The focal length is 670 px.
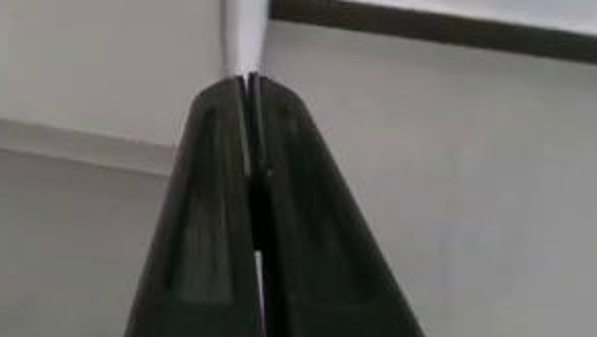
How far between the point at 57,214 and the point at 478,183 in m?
0.699

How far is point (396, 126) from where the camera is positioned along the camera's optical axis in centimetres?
116.9

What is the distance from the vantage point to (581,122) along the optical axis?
1.194 metres

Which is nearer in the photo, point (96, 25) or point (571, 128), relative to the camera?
point (96, 25)

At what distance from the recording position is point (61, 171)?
106.7cm

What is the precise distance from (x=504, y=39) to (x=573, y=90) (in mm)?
152

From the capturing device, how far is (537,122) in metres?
1.190

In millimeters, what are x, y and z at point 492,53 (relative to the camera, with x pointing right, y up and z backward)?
(329, 201, -1200)

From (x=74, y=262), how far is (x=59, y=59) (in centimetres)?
50.2

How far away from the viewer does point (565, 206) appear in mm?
1155

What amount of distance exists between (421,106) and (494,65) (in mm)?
148

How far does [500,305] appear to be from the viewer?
1.102m

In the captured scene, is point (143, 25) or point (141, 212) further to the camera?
point (141, 212)

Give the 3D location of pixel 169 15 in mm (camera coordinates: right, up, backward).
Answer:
(-111, 132, -555)

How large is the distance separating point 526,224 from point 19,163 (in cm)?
83.8

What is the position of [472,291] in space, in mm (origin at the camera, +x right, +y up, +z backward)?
(267, -192, -1106)

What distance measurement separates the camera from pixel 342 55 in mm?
1165

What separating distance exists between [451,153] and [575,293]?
284 mm

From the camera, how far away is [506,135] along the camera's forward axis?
1.181 meters

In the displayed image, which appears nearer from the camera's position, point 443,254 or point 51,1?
point 51,1

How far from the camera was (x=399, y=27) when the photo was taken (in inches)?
45.20
